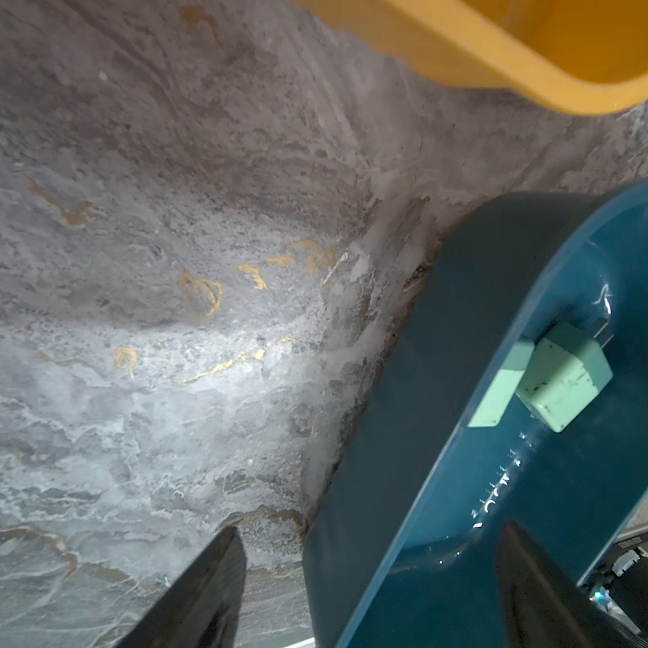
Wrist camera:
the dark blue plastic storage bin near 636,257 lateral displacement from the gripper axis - right 130 millimetres
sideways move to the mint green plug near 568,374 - right 102 millimetres
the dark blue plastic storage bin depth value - 178 millimetres
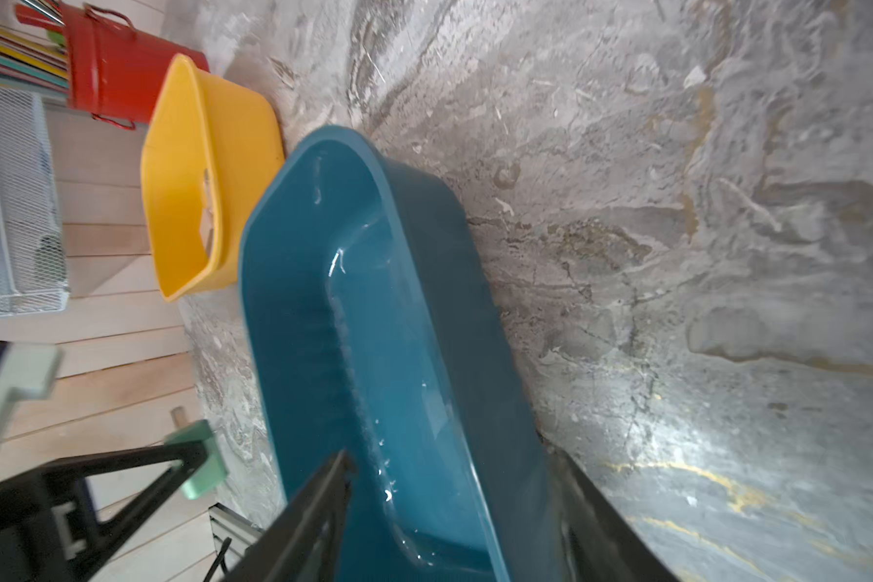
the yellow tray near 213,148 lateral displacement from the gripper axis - left 177 millimetres
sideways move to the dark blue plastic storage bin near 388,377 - left 46 millimetres
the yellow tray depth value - 239 millimetres
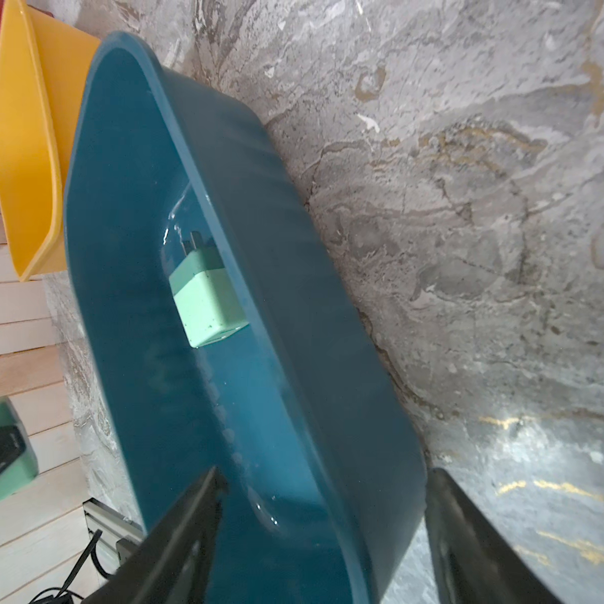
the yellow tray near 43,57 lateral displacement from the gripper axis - left 193 millimetres
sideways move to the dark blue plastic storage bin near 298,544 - left 18 millimetres
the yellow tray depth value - 227 millimetres
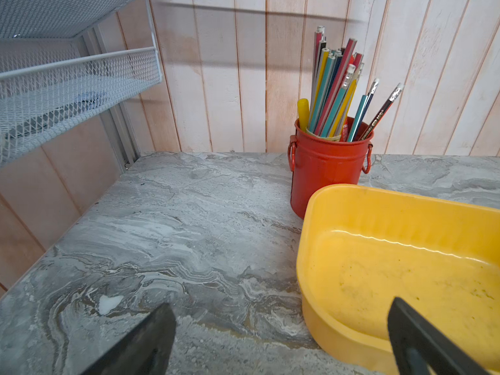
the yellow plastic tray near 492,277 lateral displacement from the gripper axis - right 227 millimetres
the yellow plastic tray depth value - 233 millimetres
